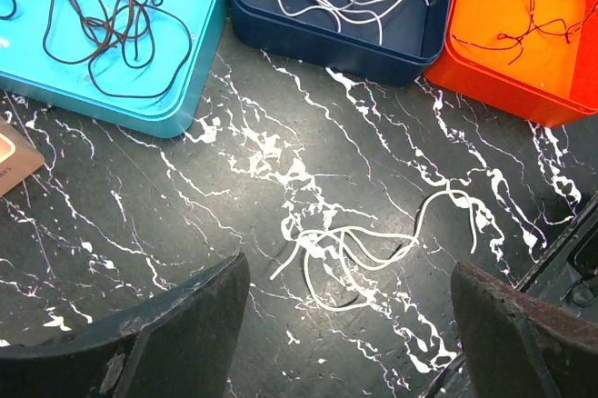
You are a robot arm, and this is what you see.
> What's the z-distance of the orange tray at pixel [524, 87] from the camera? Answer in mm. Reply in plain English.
Looks like 369 millimeters.
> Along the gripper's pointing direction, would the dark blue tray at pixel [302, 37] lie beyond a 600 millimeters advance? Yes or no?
no
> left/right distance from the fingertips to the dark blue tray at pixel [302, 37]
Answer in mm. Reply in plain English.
40 millimeters to the left, more or less.
